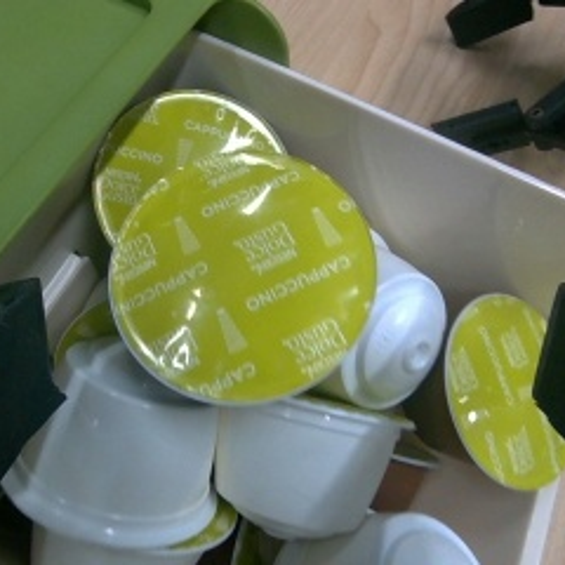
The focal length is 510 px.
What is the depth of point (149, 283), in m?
0.10
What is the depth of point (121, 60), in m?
0.11
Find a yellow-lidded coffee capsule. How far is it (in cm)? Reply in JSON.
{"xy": [191, 123], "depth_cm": 13.3}
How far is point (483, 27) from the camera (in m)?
0.28
